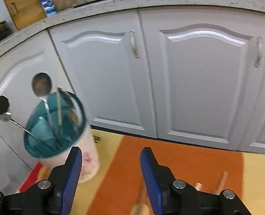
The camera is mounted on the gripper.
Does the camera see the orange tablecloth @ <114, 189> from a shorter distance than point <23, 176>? Yes
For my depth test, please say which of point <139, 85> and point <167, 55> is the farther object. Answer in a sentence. Point <139, 85> is further.
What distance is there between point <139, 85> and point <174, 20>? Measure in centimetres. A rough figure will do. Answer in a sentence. It comes to 32 cm.
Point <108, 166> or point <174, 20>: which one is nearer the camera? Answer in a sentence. Pretty sure it's point <108, 166>.
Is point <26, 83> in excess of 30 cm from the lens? Yes
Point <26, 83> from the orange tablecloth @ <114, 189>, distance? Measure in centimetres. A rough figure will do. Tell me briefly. Approximately 60 cm.
